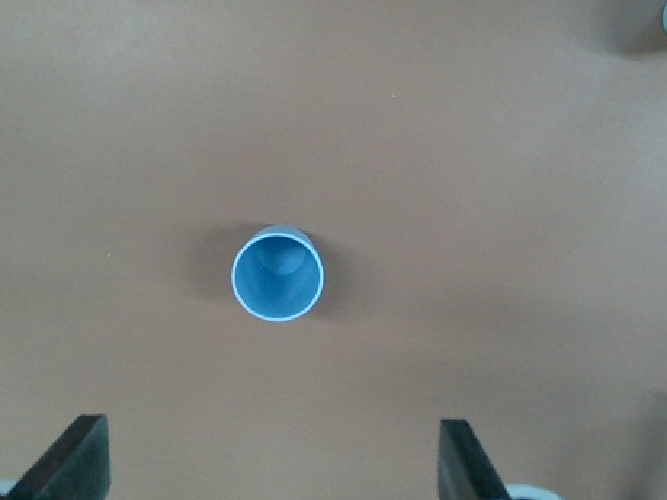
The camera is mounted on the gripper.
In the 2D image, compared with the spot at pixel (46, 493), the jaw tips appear higher.
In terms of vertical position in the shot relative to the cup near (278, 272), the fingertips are further down.
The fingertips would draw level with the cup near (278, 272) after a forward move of 42 cm.
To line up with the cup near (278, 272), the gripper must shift left.
